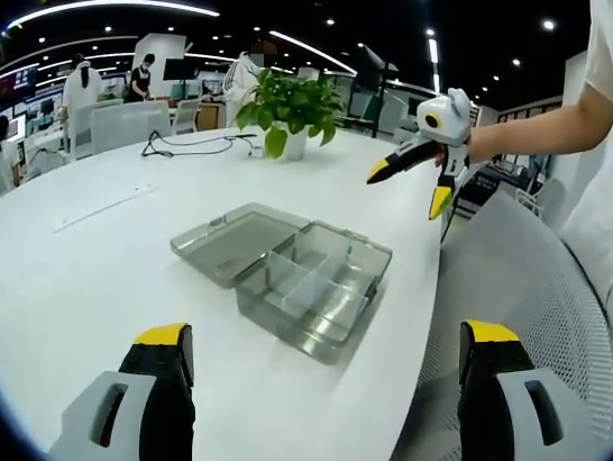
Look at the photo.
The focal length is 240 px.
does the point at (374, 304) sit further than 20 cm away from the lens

Yep

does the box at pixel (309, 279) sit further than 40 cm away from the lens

Nope

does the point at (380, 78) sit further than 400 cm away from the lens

Nope

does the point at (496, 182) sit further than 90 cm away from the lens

Yep

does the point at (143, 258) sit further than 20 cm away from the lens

Yep

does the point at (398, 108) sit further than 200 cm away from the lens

Yep

